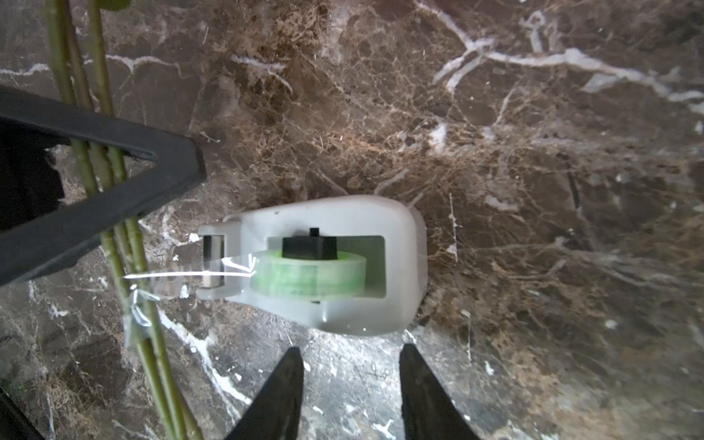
Please say distance from gripper finger tip until the tape dispenser at (x=331, y=267). Answer: 34 mm
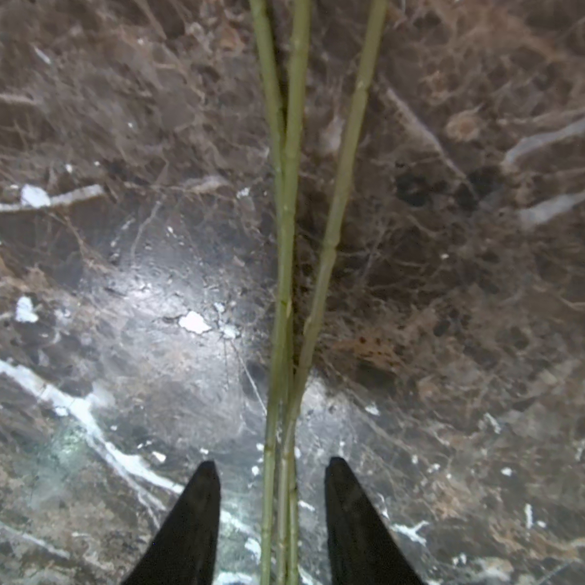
Please say distance from gripper finger tip until the stems at (x=287, y=203). Answer: 75 mm
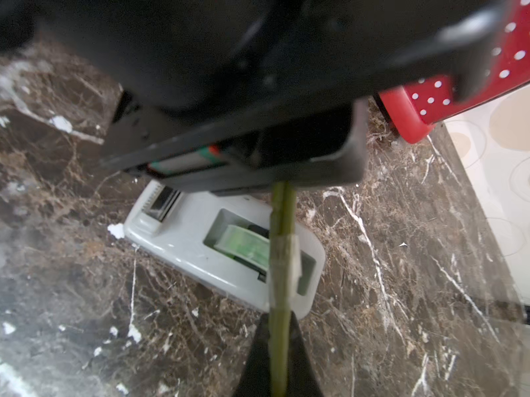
Please say distance from gripper finger tip until the tape dispenser at (x=197, y=241). Answer: 58 mm
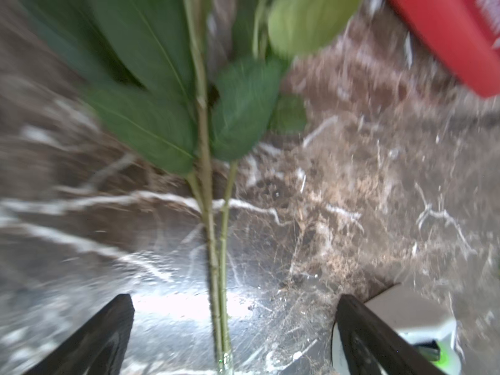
Please say distance from gripper finger tip until the stems at (x=212, y=260). Answer: 52 mm
